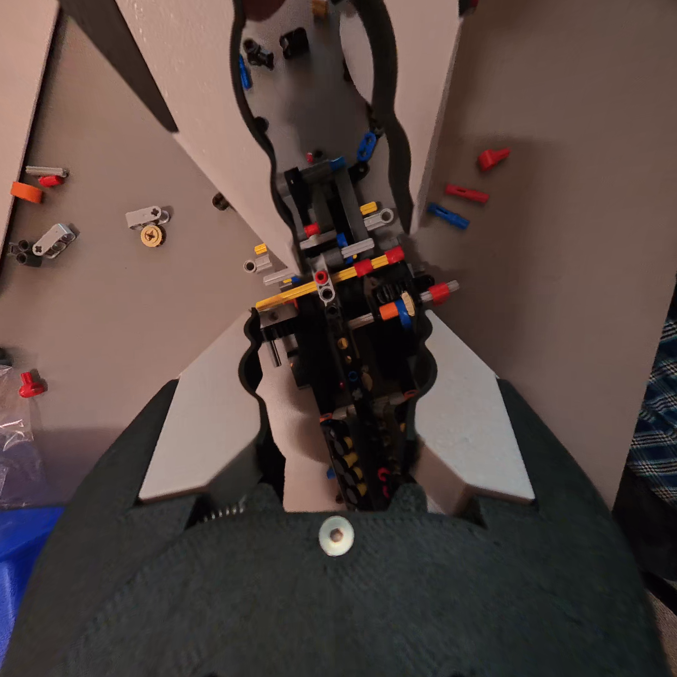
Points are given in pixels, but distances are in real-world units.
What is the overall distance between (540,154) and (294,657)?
21.9cm

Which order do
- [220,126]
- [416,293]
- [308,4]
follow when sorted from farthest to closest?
1. [308,4]
2. [416,293]
3. [220,126]

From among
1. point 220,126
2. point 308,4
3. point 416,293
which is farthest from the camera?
point 308,4

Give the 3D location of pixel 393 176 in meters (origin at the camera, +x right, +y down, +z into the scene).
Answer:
(0.021, -0.062, 0.109)

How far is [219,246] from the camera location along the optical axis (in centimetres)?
17.0

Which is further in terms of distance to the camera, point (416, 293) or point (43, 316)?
point (43, 316)

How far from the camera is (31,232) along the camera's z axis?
0.578 feet

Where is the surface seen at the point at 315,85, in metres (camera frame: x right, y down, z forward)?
(-0.013, -0.144, 0.162)

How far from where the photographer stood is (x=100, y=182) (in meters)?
0.17

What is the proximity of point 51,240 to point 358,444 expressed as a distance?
8.32 inches

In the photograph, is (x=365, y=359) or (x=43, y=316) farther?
(x=43, y=316)

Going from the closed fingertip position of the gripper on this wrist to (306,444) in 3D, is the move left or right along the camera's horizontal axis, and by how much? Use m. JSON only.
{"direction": "left", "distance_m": 0.019}

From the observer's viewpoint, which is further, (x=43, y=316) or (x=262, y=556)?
(x=43, y=316)

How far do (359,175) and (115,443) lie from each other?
161 millimetres

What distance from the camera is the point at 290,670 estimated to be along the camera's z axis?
3.6cm

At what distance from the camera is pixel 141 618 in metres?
0.04

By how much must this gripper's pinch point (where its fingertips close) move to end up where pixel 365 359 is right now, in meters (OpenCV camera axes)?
(0.014, 0.027, 0.003)

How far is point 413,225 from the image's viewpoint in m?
0.12

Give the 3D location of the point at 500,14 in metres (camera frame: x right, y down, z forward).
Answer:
(0.088, -0.175, 0.153)

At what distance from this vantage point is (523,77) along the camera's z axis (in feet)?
0.51

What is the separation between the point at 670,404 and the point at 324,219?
280mm

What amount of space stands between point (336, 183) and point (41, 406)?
22.8cm

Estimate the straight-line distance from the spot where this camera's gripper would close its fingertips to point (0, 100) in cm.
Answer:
24.0

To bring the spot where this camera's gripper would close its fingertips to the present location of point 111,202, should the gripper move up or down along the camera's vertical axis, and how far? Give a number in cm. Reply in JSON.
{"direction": "up", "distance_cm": 6.7}

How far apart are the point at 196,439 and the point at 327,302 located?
8.7 centimetres

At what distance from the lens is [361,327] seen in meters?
0.15

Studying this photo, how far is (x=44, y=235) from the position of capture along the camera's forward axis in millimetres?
168
